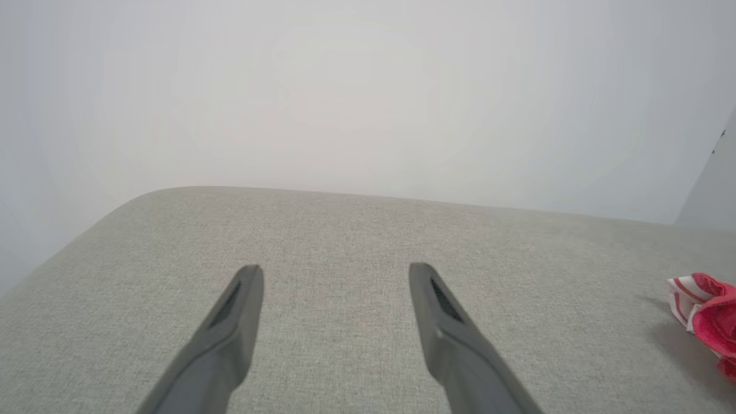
1. Which is the more faraway one, the spot at (497, 231) or the spot at (175, 151)? Use a full sentence.
Of the spot at (497, 231) and the spot at (175, 151), the more distant from the viewpoint is the spot at (175, 151).
2. Which is the more faraway one, the spot at (183, 49) or the spot at (408, 354)? Use a full sentence.
Of the spot at (183, 49) and the spot at (408, 354), the more distant from the viewpoint is the spot at (183, 49).
3. Judging from the image, how far is the spot at (553, 31) from the spot at (381, 38)? Measure in mm. Use a full sentence.
Between the spot at (553, 31) and the spot at (381, 38), the distance is 277mm.
4. I'd like the distance from the camera to the spot at (553, 31). Measure in mm. Use a full sentence.
The camera depth at the spot at (553, 31) is 629mm.
